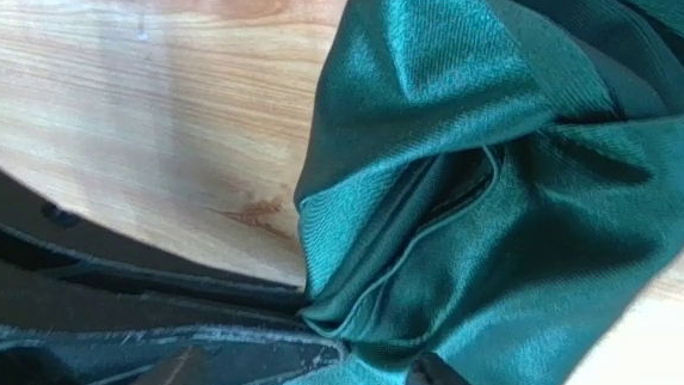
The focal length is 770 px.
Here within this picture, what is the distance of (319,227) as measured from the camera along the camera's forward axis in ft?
0.548

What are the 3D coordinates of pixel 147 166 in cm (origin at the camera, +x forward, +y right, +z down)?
(24.4, -6.2, -0.8)

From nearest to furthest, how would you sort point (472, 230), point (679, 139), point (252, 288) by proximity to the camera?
point (679, 139)
point (472, 230)
point (252, 288)

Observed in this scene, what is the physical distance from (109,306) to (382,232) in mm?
67

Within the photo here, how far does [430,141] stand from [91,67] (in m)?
0.134

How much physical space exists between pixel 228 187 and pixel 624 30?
124mm

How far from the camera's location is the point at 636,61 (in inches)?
5.56

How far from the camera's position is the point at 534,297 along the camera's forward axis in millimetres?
157

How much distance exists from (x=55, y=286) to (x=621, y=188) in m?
0.122

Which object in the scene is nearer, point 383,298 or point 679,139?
point 679,139

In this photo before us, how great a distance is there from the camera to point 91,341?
17.1cm

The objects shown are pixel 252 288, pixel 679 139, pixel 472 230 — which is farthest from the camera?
pixel 252 288

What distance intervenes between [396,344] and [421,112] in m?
0.055

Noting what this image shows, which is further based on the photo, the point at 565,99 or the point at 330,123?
the point at 330,123

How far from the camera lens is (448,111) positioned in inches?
5.76

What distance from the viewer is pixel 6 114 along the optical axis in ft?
0.897

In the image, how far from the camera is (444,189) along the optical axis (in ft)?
0.528

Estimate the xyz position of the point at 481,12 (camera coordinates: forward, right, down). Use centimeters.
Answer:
(13.7, 2.4, -3.0)

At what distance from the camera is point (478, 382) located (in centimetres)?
17.3

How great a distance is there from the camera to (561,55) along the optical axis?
0.137 meters

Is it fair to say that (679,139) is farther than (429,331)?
No

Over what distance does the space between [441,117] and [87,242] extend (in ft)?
0.307

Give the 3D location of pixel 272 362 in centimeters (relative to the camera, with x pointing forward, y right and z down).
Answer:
(19.7, -1.8, 4.5)
